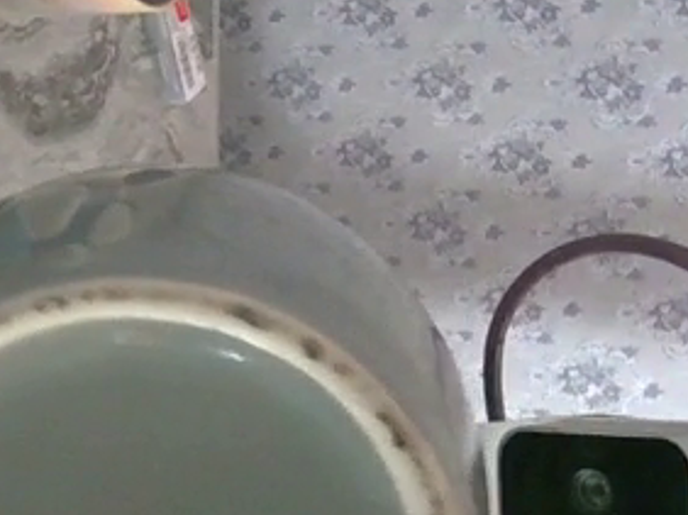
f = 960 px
Q: Distance of the point at 254,328 from the lens? I need it in m. Roughly is fine.
A: 0.08 m
Q: As seen in the photo, which lies farther from the camera: the point at 108,291 or the point at 530,313?
A: the point at 530,313
Q: Can you tell how far the point at 613,269 is from the camera? I need it in m. Roughly is fine.
A: 0.75 m
Q: which one closer to camera, the point at 437,198 or the point at 259,291?
A: the point at 259,291
Q: So how far is the point at 530,313 from the point at 254,84? I need it in m. Roughly is fine.
A: 0.31 m
